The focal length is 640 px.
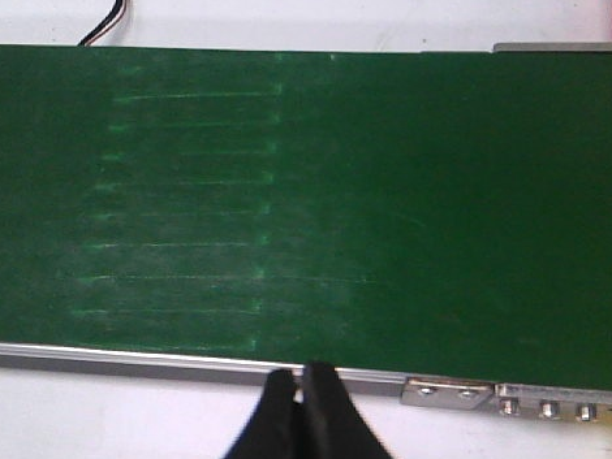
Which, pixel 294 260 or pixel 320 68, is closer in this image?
pixel 294 260

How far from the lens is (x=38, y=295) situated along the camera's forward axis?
27.0cm

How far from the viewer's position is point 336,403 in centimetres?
9.7

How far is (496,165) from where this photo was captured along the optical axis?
0.276 meters

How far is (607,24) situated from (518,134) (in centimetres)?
14.8

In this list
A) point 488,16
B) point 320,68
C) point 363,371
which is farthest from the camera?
point 488,16

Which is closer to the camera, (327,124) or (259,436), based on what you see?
(259,436)

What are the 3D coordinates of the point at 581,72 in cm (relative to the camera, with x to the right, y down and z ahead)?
(12.1, -6.9, 28.8)

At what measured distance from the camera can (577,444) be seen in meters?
0.296

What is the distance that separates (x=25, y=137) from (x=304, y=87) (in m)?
0.131

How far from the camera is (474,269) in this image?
260 millimetres

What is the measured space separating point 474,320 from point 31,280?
185 millimetres

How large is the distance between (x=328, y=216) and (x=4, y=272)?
0.463 feet

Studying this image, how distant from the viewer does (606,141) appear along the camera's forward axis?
0.905 feet

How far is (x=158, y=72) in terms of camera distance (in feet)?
1.002

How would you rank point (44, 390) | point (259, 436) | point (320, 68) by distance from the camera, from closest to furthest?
point (259, 436)
point (320, 68)
point (44, 390)

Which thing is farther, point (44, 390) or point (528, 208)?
point (44, 390)

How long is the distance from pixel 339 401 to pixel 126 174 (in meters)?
0.214

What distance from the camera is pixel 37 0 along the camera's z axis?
1.367 ft

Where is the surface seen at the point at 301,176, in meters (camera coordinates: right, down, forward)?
(-0.002, -0.023, 0.281)

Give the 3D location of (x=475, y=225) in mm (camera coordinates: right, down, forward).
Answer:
(70, -2, 267)

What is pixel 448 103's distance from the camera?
0.288 metres

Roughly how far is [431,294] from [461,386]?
3.7cm
